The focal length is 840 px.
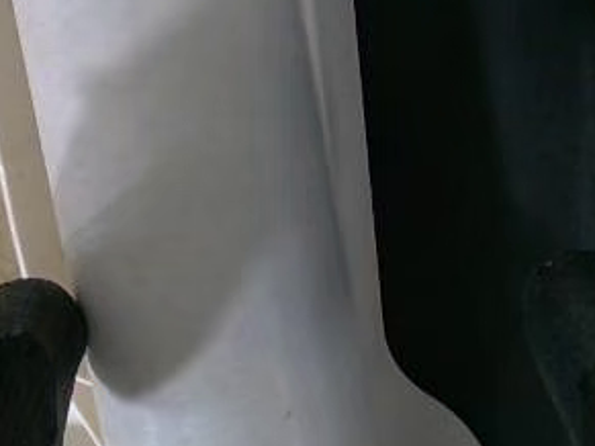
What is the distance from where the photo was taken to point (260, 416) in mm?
98

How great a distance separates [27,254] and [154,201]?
1.31 inches

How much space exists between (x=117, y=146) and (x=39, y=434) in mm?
31

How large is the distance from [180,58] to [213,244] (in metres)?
0.02

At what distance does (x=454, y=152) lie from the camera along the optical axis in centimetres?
15.7

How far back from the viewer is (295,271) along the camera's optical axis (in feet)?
0.32

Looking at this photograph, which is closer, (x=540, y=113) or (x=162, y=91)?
(x=162, y=91)

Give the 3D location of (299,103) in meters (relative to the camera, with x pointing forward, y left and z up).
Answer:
(0.095, 0.000, 0.014)

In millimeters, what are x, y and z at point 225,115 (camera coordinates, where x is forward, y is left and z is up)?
(90, 8, 12)

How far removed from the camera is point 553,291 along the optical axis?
9.3cm

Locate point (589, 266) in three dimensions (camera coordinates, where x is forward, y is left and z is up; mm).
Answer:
(94, -32, -5)

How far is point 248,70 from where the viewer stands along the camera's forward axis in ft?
0.29

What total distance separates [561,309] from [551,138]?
0.222 feet

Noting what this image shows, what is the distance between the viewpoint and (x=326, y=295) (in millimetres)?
99

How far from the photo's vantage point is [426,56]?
15.1 centimetres

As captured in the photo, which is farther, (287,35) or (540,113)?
(540,113)

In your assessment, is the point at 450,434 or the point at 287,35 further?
the point at 450,434

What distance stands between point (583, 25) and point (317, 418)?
0.272 ft

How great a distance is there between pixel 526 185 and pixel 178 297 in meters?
0.08

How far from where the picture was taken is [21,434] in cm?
7.6

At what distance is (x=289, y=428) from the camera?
3.91 inches
